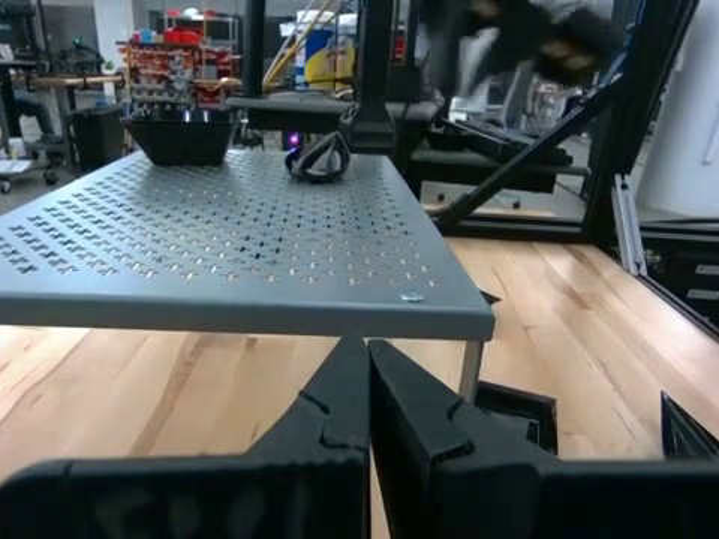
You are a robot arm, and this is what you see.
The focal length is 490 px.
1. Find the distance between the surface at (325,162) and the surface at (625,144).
533 mm
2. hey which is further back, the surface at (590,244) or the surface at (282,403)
The surface at (590,244)
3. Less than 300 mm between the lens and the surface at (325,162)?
No
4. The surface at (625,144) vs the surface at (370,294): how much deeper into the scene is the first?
529 mm
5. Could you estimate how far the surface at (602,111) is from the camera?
698 mm
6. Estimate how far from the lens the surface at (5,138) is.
3240 mm
